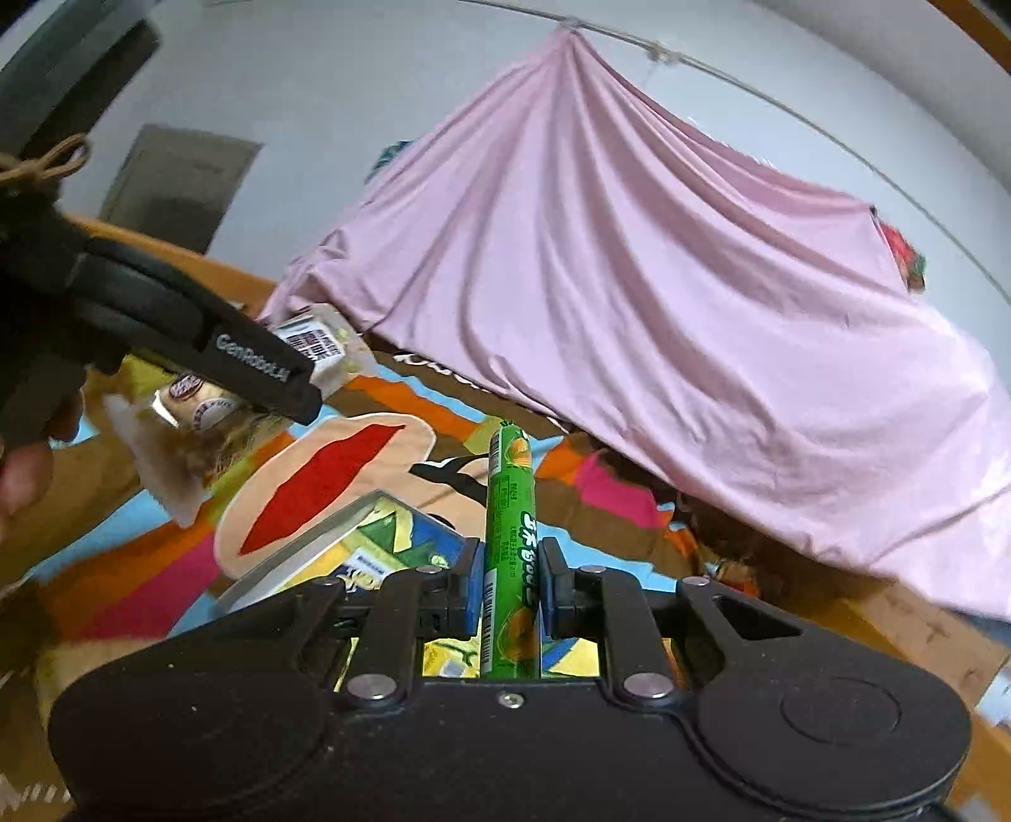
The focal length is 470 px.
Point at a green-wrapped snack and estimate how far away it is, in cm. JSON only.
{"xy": [510, 629], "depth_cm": 11.1}
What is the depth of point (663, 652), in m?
0.07
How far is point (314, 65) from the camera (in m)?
1.10
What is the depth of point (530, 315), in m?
0.80
